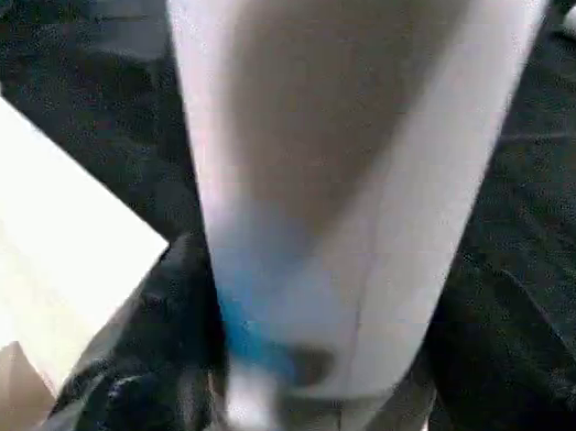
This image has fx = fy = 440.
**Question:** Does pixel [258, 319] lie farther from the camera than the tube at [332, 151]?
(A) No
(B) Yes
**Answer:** B

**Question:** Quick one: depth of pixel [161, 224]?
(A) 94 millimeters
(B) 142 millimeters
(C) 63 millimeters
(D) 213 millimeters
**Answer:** D

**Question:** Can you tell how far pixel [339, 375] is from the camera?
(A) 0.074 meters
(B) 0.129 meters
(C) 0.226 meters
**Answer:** A

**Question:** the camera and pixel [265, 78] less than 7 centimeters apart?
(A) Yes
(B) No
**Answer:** A

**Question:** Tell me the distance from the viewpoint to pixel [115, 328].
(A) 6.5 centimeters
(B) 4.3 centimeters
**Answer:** A

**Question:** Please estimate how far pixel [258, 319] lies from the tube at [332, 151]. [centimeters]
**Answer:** 3.3 centimeters

